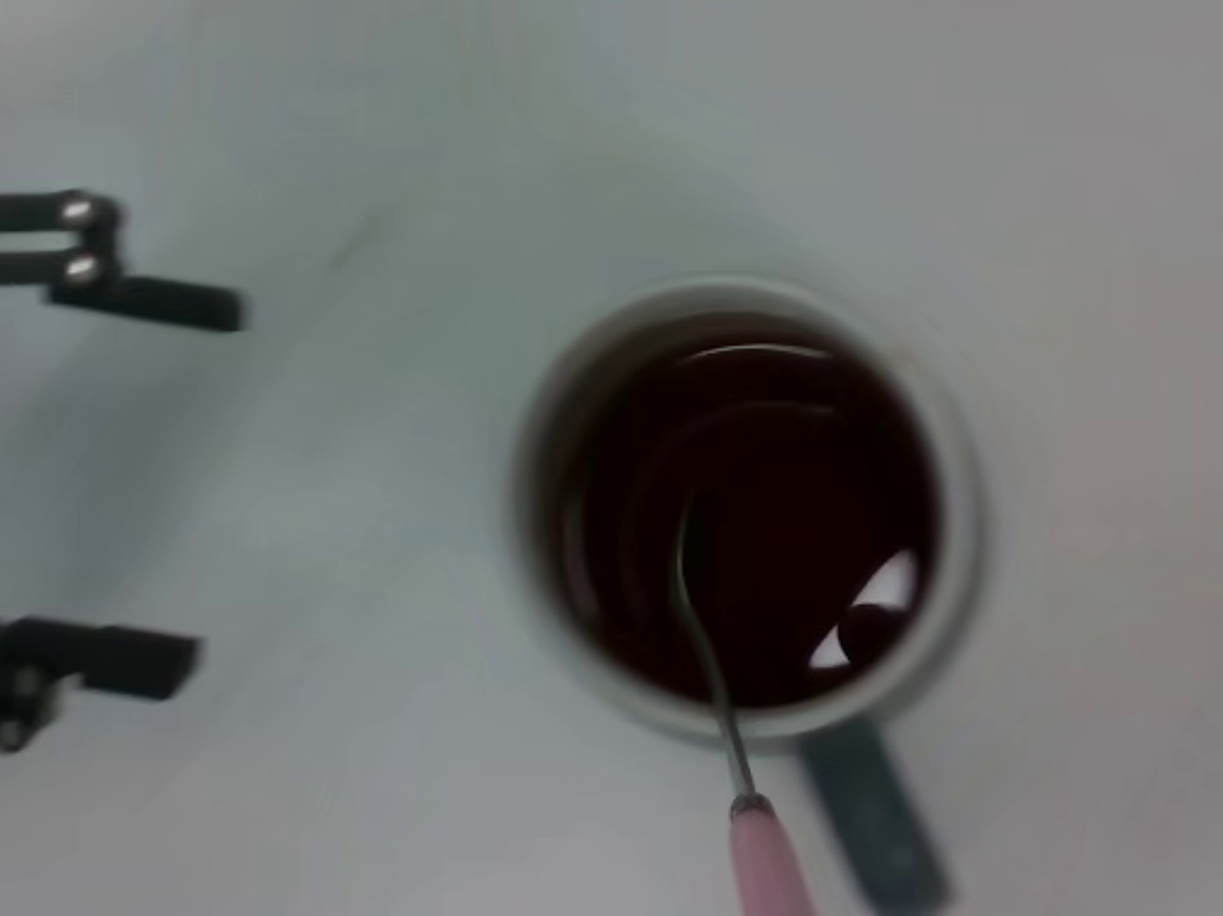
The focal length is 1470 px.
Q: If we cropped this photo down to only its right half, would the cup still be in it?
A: yes
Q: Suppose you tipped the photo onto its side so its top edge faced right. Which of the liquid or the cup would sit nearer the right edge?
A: the liquid
